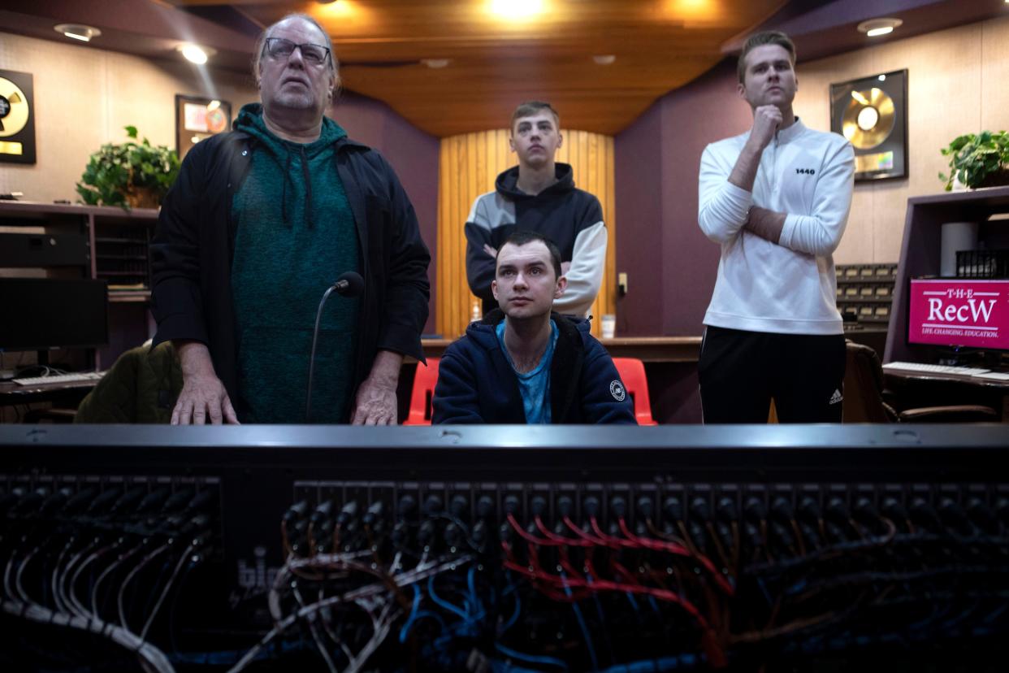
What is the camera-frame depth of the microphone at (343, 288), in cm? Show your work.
Edges: (361, 277), (305, 418)
Physical span across the view ~ 26.5 cm
Apparent span = sqrt((361 - 305)**2 + (418 - 277)**2) = 152 px
Focal length ~ 730 px
Distance from the camera = focal length * physical span / apparent span = 730 * 26.5 / 152 = 127.3 cm
